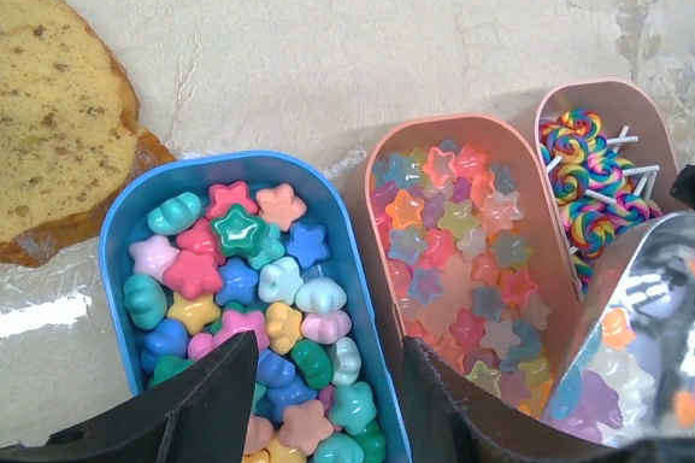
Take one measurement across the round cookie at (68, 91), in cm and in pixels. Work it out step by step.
True size ≈ 10.3 cm
Edges: (68, 5), (68, 245)
Size in the image = 245 - 5 = 240 px
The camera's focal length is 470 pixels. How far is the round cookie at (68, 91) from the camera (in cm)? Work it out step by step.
Distance from the camera = focal length * true size / size in the image = 470 * 10.3 / 240 = 20.2 cm
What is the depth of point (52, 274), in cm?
20.6
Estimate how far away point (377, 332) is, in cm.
22.5
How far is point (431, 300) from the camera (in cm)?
24.9
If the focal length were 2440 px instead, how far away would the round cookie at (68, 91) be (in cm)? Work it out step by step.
Distance from the camera = focal length * true size / size in the image = 2440 * 10.3 / 240 = 104.7 cm
